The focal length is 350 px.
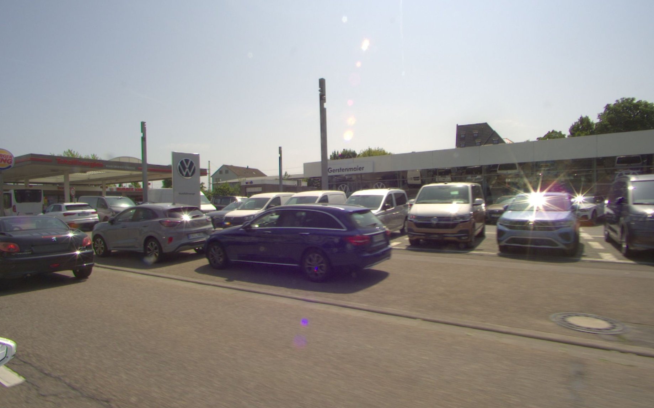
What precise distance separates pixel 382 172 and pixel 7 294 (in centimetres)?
2172

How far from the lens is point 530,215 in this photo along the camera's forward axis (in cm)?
890

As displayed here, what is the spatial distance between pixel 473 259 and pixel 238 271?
5741 millimetres

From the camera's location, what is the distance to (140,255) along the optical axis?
1057 cm

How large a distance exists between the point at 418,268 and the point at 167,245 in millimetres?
6354

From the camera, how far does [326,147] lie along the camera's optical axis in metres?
18.2

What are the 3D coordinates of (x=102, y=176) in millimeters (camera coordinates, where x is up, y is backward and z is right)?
(3715, -47968, -30987)

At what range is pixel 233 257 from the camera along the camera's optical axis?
26.1 ft

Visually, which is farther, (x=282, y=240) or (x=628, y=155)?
(x=628, y=155)

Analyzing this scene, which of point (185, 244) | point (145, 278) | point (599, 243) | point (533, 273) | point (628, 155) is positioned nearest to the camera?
point (533, 273)

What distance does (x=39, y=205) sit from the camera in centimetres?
3592

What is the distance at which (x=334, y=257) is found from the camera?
21.2 feet

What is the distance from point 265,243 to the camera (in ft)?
24.1

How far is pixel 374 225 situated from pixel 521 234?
168 inches

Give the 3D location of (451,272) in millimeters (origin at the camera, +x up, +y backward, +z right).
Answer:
(-1388, -7337, 2626)

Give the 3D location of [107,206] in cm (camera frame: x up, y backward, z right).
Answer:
(-14, -2071, -1309)

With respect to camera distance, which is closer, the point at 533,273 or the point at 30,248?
the point at 30,248

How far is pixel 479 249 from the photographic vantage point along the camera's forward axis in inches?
400

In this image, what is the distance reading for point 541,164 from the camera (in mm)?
21056

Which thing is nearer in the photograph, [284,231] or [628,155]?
[284,231]

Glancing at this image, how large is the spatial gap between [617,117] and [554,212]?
6051 centimetres

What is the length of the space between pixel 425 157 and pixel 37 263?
21390 mm

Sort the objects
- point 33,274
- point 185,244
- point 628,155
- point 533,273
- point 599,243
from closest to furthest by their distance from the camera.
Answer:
1. point 33,274
2. point 533,273
3. point 185,244
4. point 599,243
5. point 628,155
